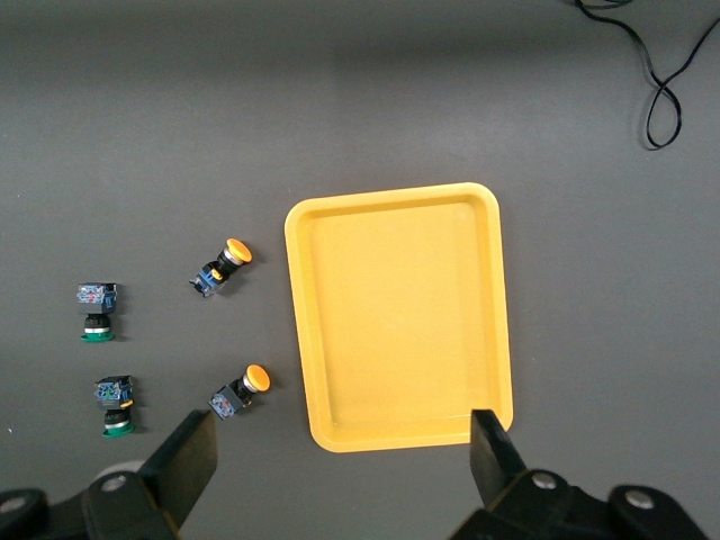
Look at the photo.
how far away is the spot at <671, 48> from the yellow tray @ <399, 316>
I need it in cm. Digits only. 47.0
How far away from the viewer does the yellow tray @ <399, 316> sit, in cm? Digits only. 57.7
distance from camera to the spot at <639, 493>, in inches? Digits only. 3.8
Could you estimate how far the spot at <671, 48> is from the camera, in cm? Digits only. 52.8
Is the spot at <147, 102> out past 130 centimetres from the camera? nope
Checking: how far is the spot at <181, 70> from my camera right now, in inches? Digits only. 22.2
